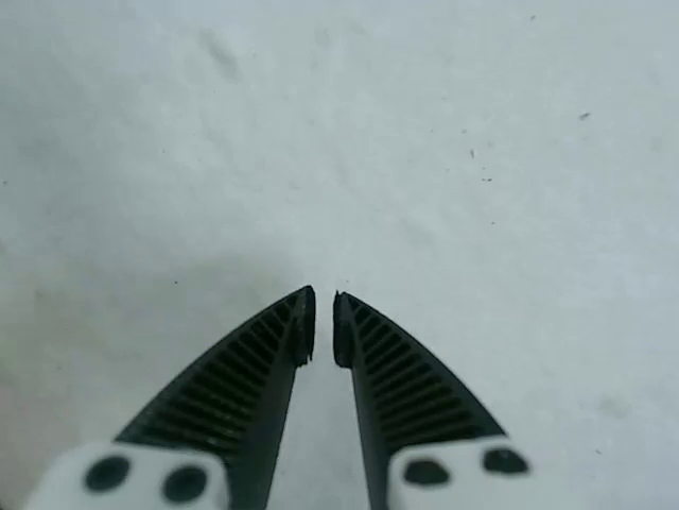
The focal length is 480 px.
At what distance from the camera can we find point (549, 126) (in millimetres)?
139

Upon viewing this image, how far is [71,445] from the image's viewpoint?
0.17m

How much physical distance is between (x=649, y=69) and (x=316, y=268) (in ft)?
0.36

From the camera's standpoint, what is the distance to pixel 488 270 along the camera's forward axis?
14.9 cm

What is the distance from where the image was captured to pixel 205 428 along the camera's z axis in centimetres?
8.6

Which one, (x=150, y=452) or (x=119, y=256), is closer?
(x=150, y=452)

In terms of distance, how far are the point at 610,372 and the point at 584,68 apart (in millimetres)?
94

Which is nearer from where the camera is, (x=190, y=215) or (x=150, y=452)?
(x=150, y=452)

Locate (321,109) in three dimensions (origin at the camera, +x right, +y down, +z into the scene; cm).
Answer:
(-0.3, -4.0, 14.0)

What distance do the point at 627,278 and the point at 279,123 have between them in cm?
11.5

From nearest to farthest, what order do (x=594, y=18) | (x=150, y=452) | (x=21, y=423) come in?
(x=150, y=452) → (x=594, y=18) → (x=21, y=423)

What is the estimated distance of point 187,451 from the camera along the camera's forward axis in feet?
0.26

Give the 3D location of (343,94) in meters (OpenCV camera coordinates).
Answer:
(0.003, -0.045, 0.139)

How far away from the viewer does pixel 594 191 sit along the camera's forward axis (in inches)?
5.62

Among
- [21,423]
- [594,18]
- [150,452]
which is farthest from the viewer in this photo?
[21,423]

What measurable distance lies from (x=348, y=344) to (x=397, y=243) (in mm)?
42

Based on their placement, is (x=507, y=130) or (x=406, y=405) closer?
(x=406, y=405)

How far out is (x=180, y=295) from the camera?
0.15 metres

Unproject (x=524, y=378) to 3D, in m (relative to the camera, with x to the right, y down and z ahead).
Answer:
(0.062, 0.042, 0.156)

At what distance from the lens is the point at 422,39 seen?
0.14m

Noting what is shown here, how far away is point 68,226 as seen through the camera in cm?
15.1

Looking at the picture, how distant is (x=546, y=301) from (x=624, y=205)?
0.04 metres

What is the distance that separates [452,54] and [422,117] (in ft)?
0.06
